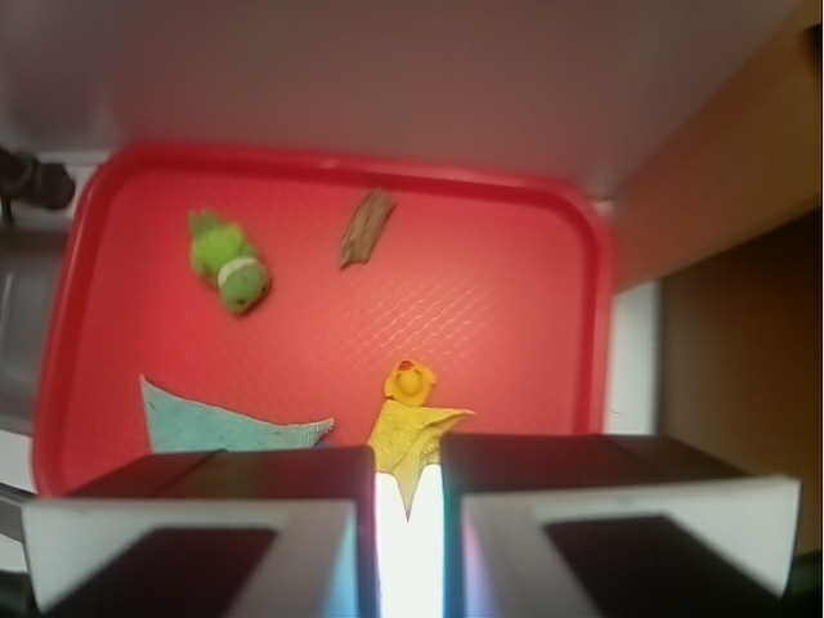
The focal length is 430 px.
Operator: If this image were split down the middle into two tiles, which tile would hold the green plush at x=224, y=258, right or left?
A: left
B: right
Robot: A
Operator: If you had to point to where the light blue cloth at x=184, y=425 is, would you point left or right of centre?
A: left
B: right
Robot: A
